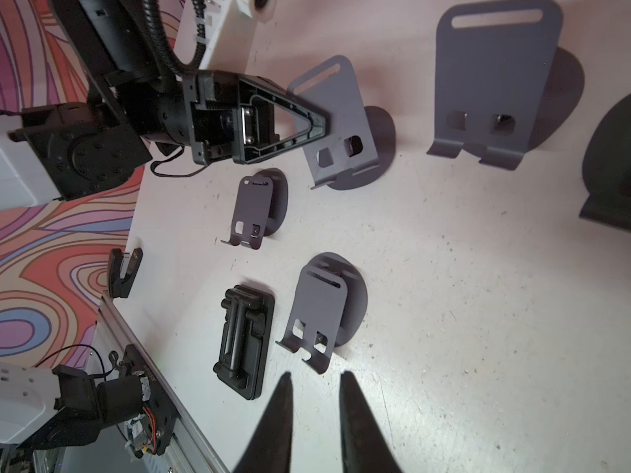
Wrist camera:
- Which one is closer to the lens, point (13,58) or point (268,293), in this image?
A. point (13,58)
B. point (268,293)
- B
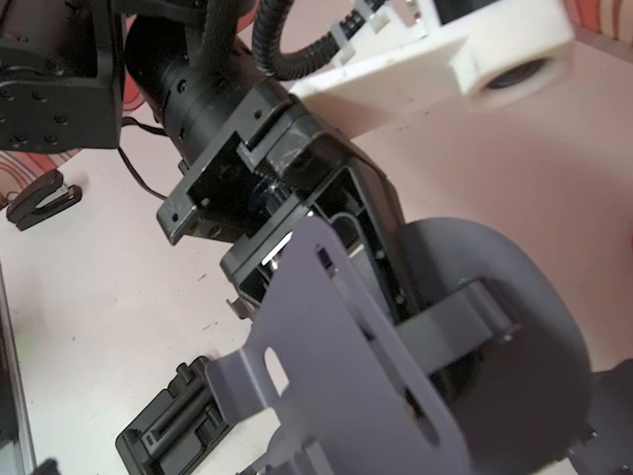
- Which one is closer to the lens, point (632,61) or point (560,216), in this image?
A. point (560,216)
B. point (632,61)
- A
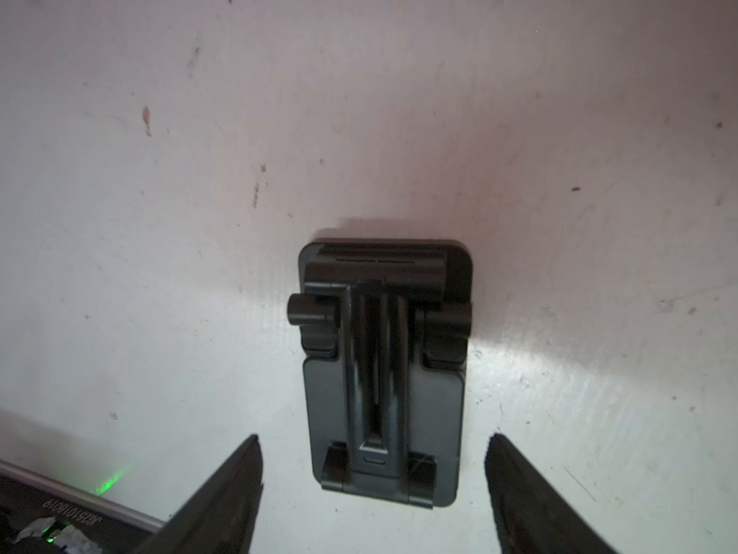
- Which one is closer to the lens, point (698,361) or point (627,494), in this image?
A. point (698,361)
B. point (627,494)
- A
